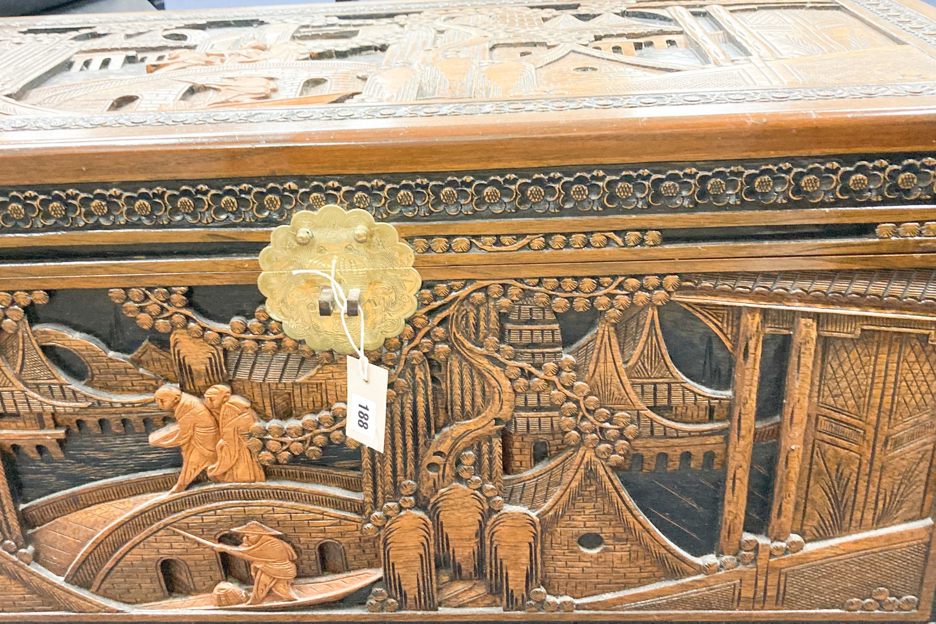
Seen from the camera, the white paper auction tag lies at a depth of 95.0 cm.
Point (215, 448) lies at roughly 98.3 cm from the camera.
The distance from point (739, 275) to the white paper auction tag @ (366, 403) is 31.1 cm.
The segment joining the scalloped brass escutcheon @ (353, 269) and point (215, 448) has a length of 20.1 cm.
